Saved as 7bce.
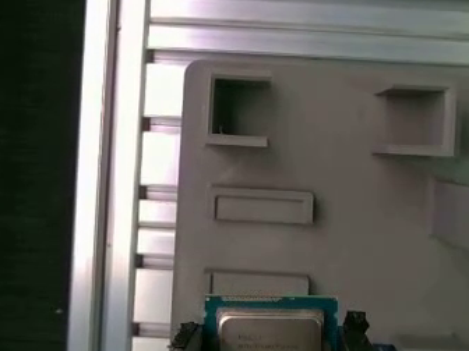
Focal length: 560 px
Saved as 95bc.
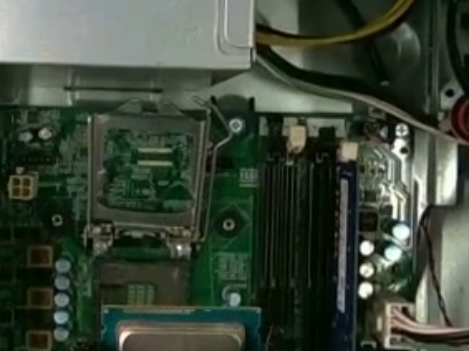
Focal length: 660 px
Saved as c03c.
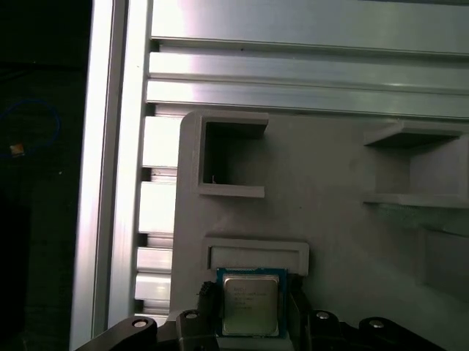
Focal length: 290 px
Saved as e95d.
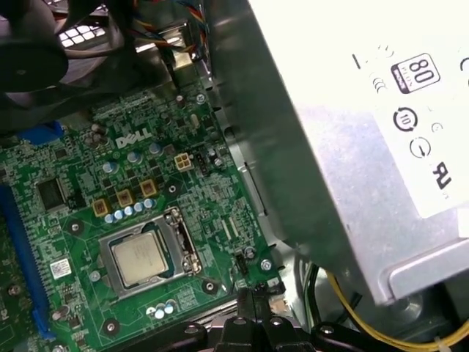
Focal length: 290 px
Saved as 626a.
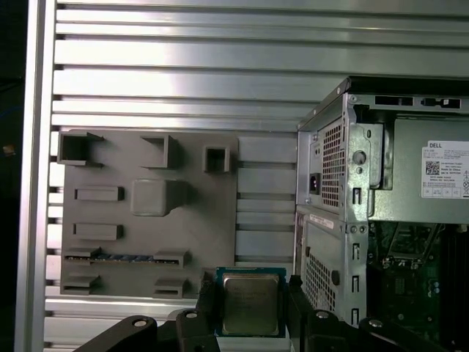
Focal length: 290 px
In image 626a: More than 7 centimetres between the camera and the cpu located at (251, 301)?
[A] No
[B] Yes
B
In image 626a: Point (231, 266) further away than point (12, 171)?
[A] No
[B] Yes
A
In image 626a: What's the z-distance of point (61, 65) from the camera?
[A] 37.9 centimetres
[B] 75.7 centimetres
A
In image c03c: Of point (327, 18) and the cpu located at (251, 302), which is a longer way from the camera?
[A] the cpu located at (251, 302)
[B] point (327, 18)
B
